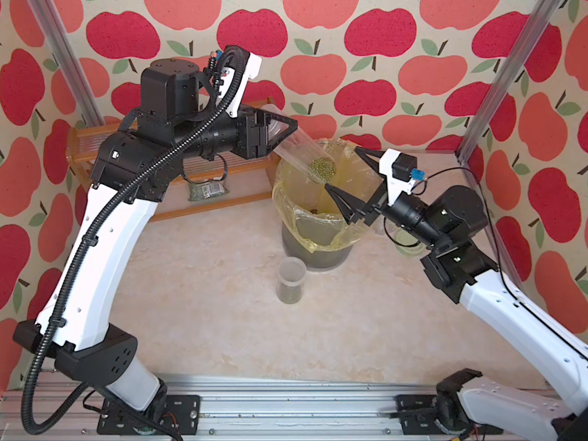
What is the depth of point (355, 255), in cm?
99.1
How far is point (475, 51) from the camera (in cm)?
100.0
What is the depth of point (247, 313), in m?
0.892
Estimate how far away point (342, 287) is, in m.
0.939
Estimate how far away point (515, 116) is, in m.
1.011
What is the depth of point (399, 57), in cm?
101.6
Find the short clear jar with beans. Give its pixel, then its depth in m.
(291, 281), 0.822 m
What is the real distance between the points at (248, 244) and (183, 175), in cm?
53.5
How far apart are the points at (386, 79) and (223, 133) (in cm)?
74.1
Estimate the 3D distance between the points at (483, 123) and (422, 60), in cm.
31.3
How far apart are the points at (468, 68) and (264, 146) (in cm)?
81.8
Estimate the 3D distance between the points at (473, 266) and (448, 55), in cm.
68.9
